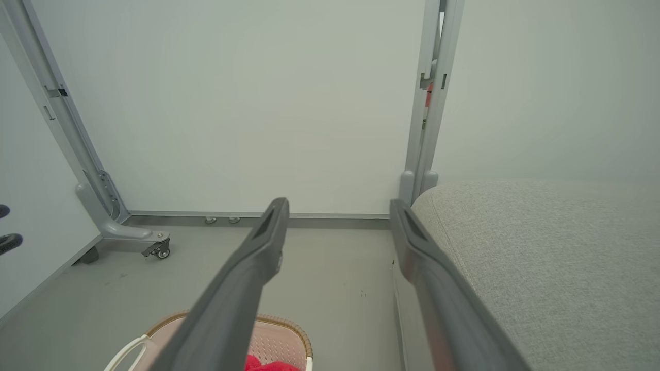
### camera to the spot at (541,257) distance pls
The depth is 27.9 cm.

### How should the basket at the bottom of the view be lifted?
Grip it by its handle and keep it level.

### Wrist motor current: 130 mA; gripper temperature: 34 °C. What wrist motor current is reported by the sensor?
130 mA

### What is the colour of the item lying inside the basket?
Red

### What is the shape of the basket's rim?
Rounded

